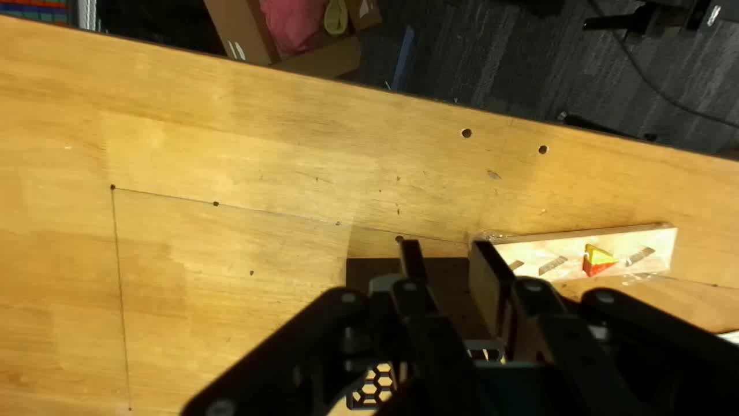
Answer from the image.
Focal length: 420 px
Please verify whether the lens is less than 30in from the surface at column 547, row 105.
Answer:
No
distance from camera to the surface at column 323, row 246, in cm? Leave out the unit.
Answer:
46.4
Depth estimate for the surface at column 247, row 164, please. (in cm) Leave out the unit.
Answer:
42.4
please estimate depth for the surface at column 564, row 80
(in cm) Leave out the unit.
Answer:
127.9
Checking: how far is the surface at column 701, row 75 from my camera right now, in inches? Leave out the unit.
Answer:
51.0
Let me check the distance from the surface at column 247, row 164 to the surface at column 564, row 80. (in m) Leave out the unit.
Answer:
1.161
